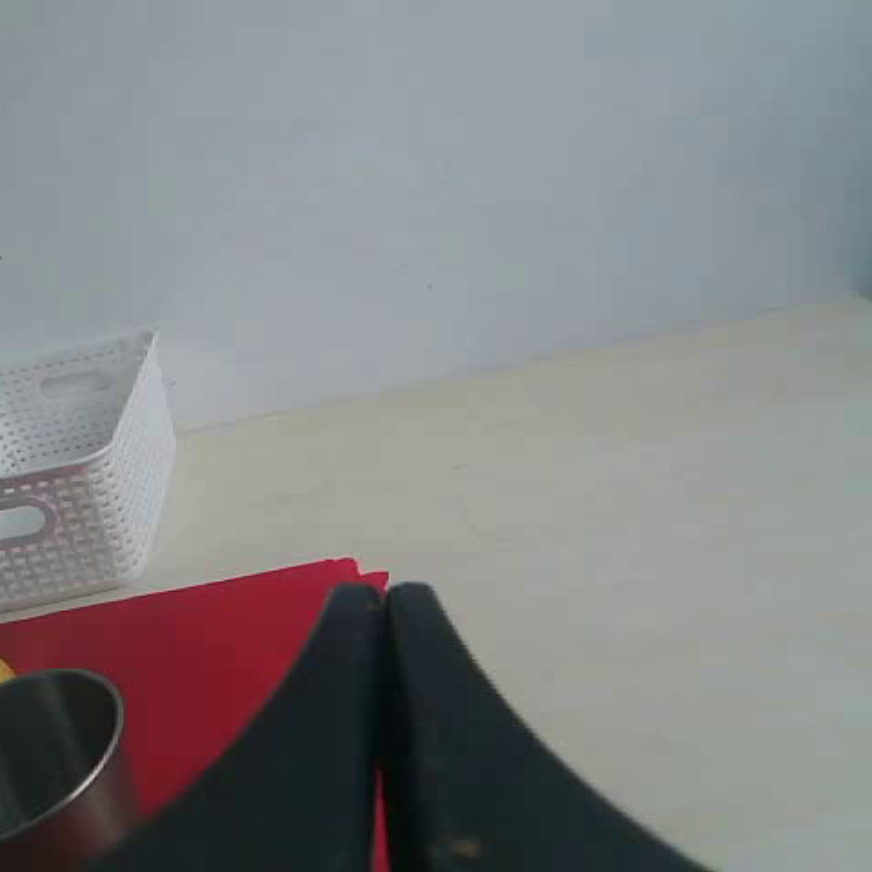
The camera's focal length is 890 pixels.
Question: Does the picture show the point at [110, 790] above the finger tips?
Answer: No

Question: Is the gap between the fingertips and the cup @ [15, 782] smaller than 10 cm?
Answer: No

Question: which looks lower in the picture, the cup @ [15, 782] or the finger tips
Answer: The cup @ [15, 782]

